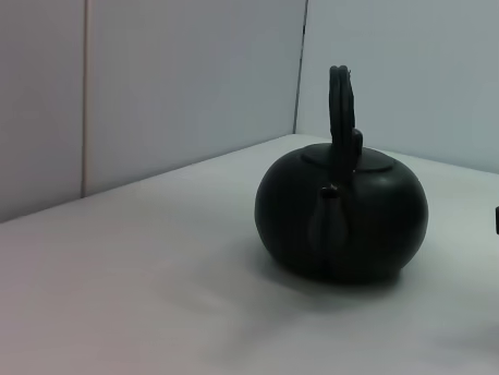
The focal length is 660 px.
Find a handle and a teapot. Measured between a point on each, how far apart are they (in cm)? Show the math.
Handle: at (345, 115), depth ~ 48.0 cm
Teapot: at (340, 210), depth ~ 43.0 cm
Difference in the image plane ~ 6.6 cm
Depth difference = 48.0 - 43.0 = 5.0 cm
Total distance = sqrt(difference in the image plane**2 + depth difference**2) = sqrt(6.6**2 + 5.0**2) = 8.3 cm
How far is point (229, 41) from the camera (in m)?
0.776
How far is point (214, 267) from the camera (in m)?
0.500
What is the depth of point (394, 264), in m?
0.486
